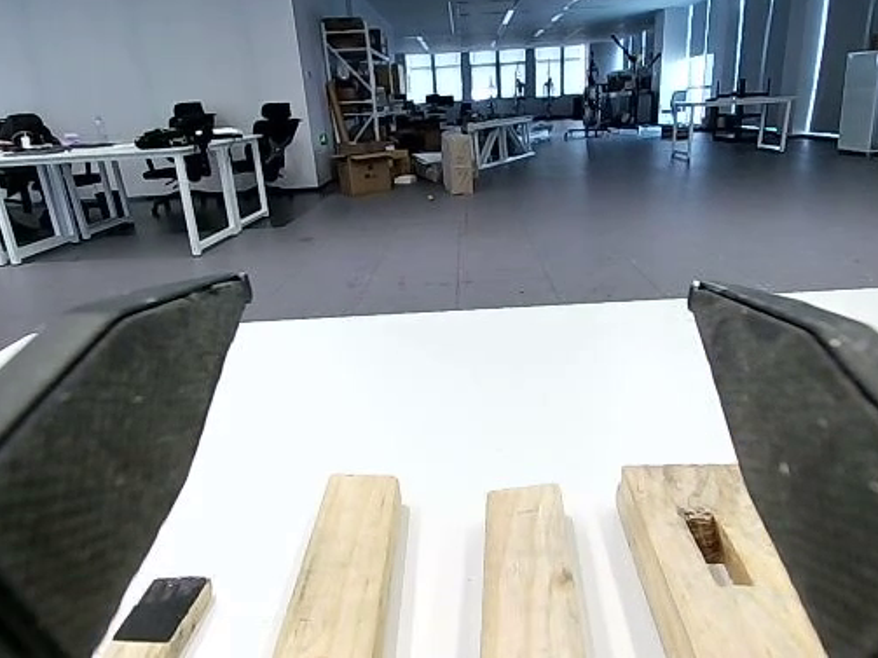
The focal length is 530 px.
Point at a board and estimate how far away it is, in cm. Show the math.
Pixel: (529, 583)
Edges: (484, 571), (576, 571)
Size in the image = 576 − 484 = 92 px
Physical size ≈ 3.5 cm
Distance = focal length × physical size / size in the image = 530 × 3.5 / 92 = 20.2 cm
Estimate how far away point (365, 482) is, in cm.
25.5
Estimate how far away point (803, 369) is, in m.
0.065
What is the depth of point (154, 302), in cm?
7.1
